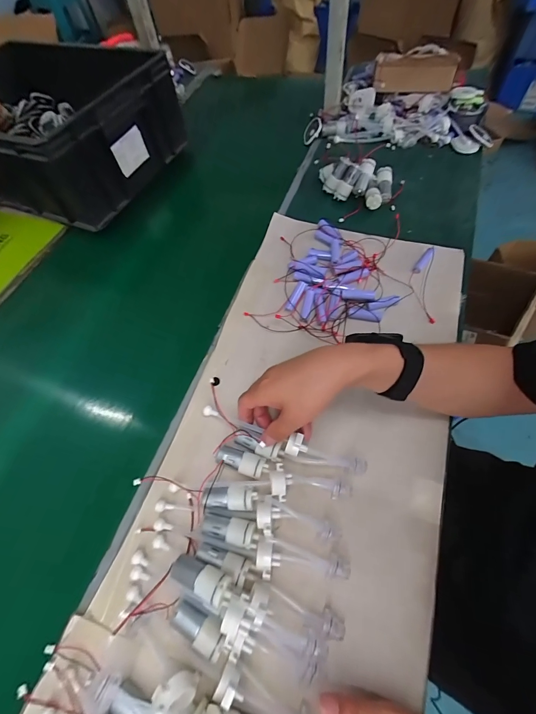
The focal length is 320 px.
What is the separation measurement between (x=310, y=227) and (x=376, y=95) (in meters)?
0.391

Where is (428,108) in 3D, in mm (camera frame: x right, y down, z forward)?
(339, -524, 685)

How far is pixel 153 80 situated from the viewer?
0.628m

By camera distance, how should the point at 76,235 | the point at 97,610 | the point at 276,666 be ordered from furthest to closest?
the point at 76,235 > the point at 97,610 > the point at 276,666

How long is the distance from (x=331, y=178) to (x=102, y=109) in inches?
16.31

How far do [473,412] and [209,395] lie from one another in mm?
336

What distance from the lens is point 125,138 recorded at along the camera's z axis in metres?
0.631

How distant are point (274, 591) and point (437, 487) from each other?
0.215 meters

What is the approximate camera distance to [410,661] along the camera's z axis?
31.1 centimetres

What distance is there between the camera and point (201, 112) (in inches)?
47.91

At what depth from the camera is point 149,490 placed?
0.389m

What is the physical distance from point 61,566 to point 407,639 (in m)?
0.504

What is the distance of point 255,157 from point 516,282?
1.114 metres

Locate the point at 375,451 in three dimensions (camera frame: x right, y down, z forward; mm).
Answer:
(136, 120, 411)

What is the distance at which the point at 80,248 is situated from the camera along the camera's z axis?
68.4 centimetres

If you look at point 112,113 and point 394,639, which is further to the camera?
point 112,113

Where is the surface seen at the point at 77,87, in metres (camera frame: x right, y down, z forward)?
(-0.473, -0.672, 0.807)

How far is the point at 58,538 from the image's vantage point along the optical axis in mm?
534

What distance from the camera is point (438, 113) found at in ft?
2.221

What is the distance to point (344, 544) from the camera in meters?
0.351

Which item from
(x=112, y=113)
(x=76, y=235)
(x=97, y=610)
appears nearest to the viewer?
(x=97, y=610)

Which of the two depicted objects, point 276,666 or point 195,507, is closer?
point 276,666

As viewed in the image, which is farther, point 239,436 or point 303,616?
point 239,436
